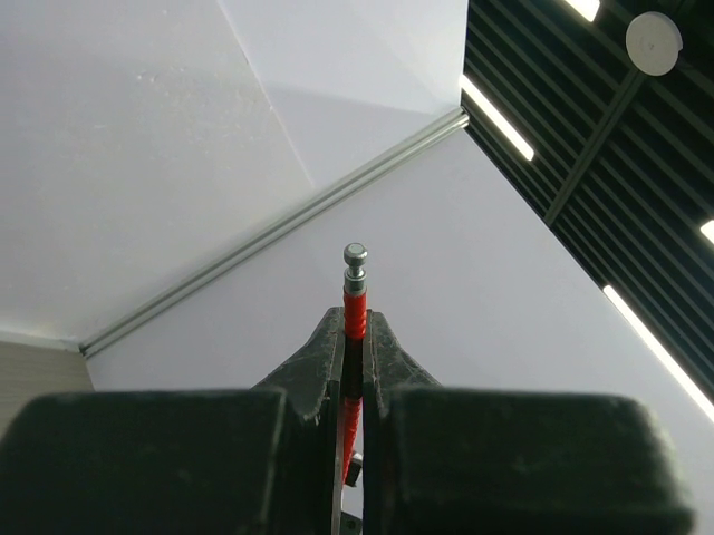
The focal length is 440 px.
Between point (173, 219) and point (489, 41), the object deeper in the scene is point (489, 41).
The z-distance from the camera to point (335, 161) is 872 mm.
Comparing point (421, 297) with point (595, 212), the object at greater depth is point (595, 212).
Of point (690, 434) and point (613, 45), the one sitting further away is point (613, 45).
